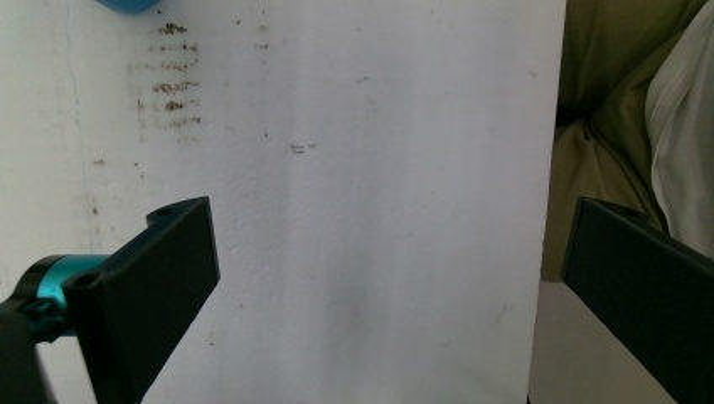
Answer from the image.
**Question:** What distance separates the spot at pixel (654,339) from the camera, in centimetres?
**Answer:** Around 7.2 centimeters

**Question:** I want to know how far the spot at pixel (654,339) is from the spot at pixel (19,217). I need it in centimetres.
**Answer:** Around 32.2 centimeters

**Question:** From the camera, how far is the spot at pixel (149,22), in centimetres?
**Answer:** Around 21.9 centimeters

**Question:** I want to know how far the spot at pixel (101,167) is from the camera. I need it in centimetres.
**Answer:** Around 23.0 centimeters

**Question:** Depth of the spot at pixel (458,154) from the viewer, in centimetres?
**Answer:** Around 23.3 centimeters

